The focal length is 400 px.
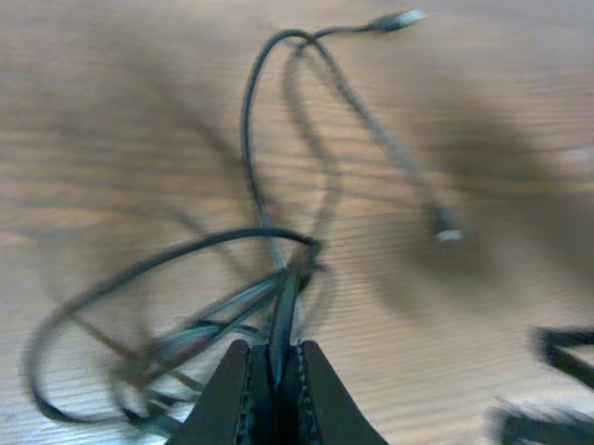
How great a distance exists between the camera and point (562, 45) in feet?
1.47

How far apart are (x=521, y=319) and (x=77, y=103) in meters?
0.39

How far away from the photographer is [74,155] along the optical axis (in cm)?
24.8

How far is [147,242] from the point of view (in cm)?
25.4

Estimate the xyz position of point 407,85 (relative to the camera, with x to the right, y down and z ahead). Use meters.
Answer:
(0.097, -0.120, 0.357)

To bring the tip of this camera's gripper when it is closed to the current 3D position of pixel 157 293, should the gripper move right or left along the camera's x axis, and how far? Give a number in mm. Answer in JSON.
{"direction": "left", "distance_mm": 83}

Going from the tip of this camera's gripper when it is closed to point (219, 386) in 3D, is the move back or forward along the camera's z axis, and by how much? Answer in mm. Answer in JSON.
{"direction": "back", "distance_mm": 26}

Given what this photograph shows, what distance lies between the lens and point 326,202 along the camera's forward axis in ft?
1.01

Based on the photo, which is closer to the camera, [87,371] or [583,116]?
[87,371]

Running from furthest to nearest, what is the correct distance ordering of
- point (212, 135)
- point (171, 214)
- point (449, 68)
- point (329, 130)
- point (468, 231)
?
point (449, 68)
point (468, 231)
point (329, 130)
point (212, 135)
point (171, 214)

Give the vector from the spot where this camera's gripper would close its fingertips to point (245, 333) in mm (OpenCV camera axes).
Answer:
(-29, 40, 173)

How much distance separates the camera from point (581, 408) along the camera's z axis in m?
0.36

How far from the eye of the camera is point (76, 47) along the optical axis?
0.26 metres

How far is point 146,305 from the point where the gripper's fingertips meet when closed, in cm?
17.7

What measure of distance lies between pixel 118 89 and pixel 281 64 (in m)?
0.12

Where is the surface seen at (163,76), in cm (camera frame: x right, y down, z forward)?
(-9.4, -10.4, 27.9)

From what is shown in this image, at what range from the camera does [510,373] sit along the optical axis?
33.9 centimetres

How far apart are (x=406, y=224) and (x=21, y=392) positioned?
28.4 centimetres

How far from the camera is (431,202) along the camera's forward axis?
0.34 m

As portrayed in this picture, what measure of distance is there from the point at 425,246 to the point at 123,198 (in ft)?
0.76

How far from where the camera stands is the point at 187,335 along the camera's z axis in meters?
0.25

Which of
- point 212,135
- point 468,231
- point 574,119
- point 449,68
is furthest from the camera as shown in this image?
point 574,119

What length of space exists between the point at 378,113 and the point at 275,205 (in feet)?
0.41

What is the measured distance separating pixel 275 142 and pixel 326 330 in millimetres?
142

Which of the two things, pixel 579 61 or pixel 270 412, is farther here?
pixel 579 61

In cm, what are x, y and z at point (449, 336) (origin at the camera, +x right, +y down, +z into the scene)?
(12.1, 9.1, 32.4)
